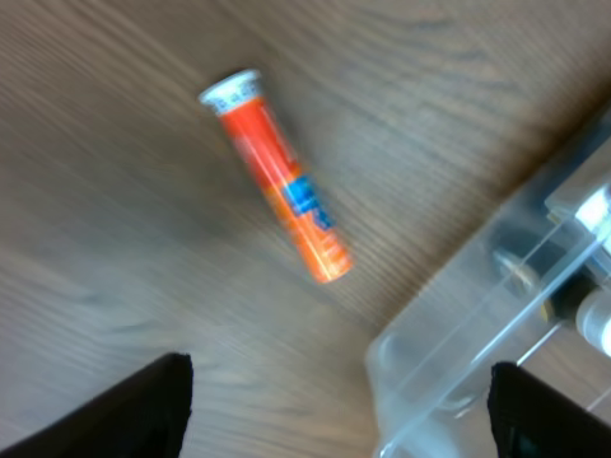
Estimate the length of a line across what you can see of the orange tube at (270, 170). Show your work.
Actual size ≈ 13.8 cm
Opposite edges: (225, 79), (326, 281)
Apparent size = √((326 − 225)² + (281 − 79)²) = 226 px
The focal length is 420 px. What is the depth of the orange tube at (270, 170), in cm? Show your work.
Depth = focal length × actual size / apparent size = 420 × 13.8 / 226 = 25.6 cm
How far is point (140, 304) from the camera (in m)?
0.29
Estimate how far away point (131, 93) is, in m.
0.25
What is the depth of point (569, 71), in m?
0.28
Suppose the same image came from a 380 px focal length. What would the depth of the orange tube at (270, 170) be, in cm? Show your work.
Depth = focal length × actual size / apparent size = 380 × 13.8 / 226 = 23.2 cm
